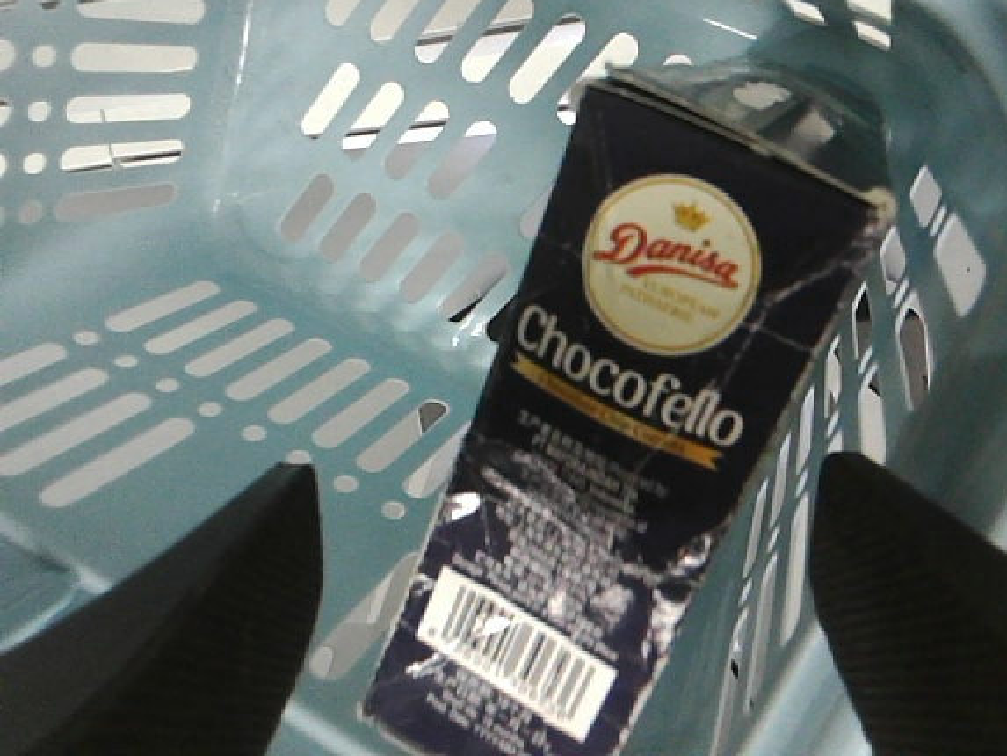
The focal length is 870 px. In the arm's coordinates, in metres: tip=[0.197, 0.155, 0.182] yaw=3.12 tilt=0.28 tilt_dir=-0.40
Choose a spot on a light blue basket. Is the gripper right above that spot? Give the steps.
Light blue basket: pixel (283, 132)
Where the gripper would land: (574, 502)
Error right in the picture ≈ -0.153 m
Error up in the picture ≈ 0.038 m
Picture right, in the arm's axes = (cos(yaw), sin(yaw)) = (cos(3.12), sin(3.12)) = (-1.000, 0.022)
Picture up, in the arm's axes = (-sin(yaw), cos(yaw)) = (-0.022, -1.000)
Move = error right · picture right + error up · picture up = -0.153 · (-1.000, 0.022) + 0.038 · (-0.022, -1.000) = (0.152, -0.041) m
Target = tip + move = (0.197, 0.155) + (0.152, -0.041) = (0.349, 0.114) m
Length of the move = √(0.152² + (-0.041)²) = 0.157 m
Lined up (within 0.02 m)? 0.157 ≥ 0.02, so no
